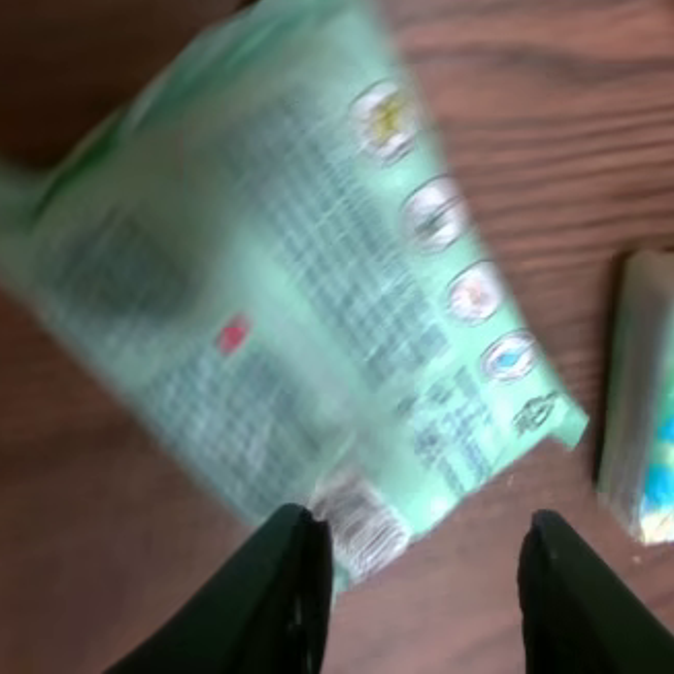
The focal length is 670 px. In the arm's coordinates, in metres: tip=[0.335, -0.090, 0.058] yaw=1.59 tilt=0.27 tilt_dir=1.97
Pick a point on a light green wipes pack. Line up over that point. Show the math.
Light green wipes pack: pixel (242, 254)
Where the gripper would land: (357, 392)
Offset right in the image ~ -0.019 m
Offset up in the image ~ 0.032 m
Image right, in the arm's axes = (cos(yaw), sin(yaw)) = (cos(1.59), sin(1.59)) = (-0.019, 1.000)
Image up, in the arm's axes = (-sin(yaw), cos(yaw)) = (-1.000, -0.019)
Move = offset right * image right + offset up * image up = -0.019 * (-0.019, 1.000) + 0.032 * (-1.000, -0.019) = (-0.032, -0.020) m
New position = tip + move = (0.335, -0.090) + (-0.032, -0.020) = (0.303, -0.110) m
Length of the move = sqrt((-0.032)**2 + (-0.020)**2) = 0.038 m
Lined up before moving (within 0.02 m)? 0.038 >= 0.02, so no
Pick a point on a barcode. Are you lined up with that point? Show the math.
Barcode: pixel (369, 536)
Where the gripper would land: (357, 392)
Offset right in the image ~ 0.003 m
Offset up in the image ~ -0.039 m
Image right, in the arm's axes = (cos(yaw), sin(yaw)) = (cos(1.59), sin(1.59)) = (-0.019, 1.000)
Image up, in the arm's axes = (-sin(yaw), cos(yaw)) = (-1.000, -0.019)
Move = offset right * image right + offset up * image up = 0.003 * (-0.019, 1.000) + (-0.039) * (-1.000, -0.019) = (0.039, 0.004) m
New position = tip + move = (0.335, -0.090) + (0.039, 0.004) = (0.374, -0.086) m
Length of the move = sqrt(0.039**2 + 0.004**2) = 0.039 m
Lined up (within 0.02 m)? 0.039 >= 0.02, so no
